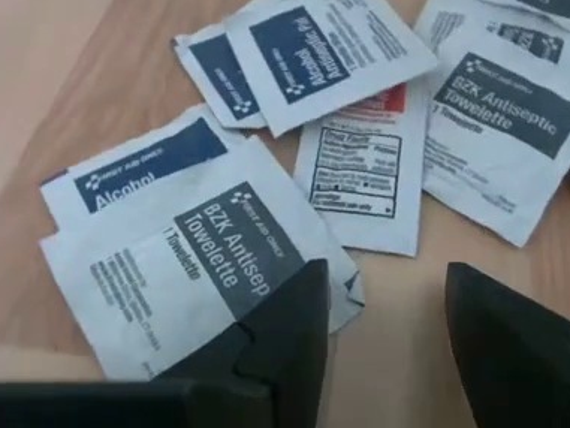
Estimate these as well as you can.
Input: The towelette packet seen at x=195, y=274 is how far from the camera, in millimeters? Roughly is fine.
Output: 109
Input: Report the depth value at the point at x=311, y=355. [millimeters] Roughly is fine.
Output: 82
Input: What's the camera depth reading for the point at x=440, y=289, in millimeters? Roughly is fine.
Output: 106
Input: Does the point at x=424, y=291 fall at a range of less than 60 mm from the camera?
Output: Nope.
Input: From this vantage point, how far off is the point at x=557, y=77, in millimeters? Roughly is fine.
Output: 130
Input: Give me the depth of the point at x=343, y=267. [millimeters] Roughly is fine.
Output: 107
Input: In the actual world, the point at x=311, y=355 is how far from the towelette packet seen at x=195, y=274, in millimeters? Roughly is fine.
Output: 37
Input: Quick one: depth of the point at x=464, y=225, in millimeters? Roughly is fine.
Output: 113
